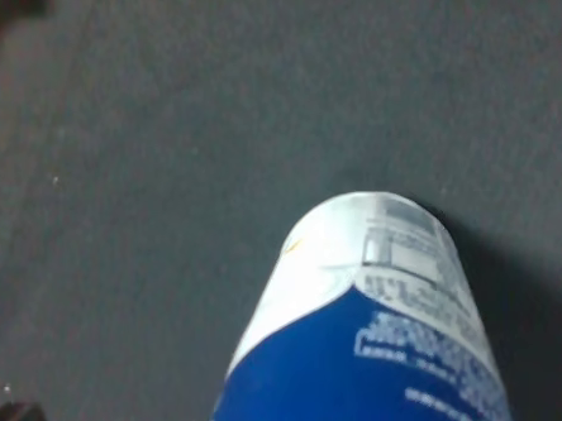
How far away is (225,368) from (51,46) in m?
0.107

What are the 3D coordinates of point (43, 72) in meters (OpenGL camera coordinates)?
(-0.067, 0.039, -0.225)

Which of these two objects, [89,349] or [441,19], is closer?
[441,19]

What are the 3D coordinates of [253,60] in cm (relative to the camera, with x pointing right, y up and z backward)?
(-0.8, 4.2, -21.8)

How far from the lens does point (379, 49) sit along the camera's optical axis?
21.4cm

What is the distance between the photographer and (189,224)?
23.0cm

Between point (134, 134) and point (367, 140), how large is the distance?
67 mm

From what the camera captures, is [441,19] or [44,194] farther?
[44,194]

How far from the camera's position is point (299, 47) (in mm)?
216

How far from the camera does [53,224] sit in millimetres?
234

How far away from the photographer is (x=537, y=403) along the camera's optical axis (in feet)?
0.751

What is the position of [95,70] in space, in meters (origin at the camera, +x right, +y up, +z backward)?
(-0.052, 0.040, -0.224)

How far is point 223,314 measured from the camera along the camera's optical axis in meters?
0.234

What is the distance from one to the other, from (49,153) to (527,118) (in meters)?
0.137

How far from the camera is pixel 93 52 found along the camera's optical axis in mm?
223

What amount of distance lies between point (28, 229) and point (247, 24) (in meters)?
0.089

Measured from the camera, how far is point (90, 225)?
23.3cm

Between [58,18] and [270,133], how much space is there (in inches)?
2.62

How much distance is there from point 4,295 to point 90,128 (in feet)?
0.194

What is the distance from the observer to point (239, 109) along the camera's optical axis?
221 mm
